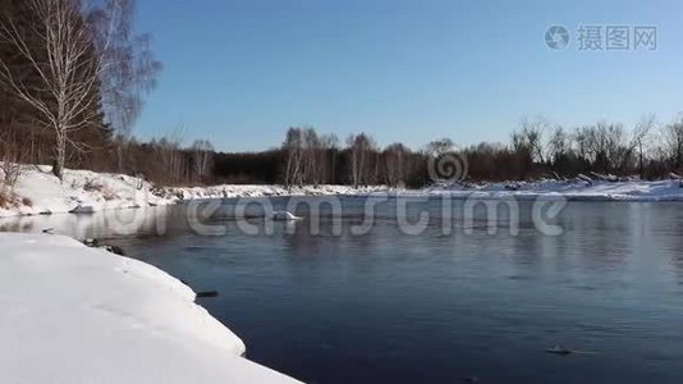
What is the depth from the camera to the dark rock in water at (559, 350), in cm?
646.1
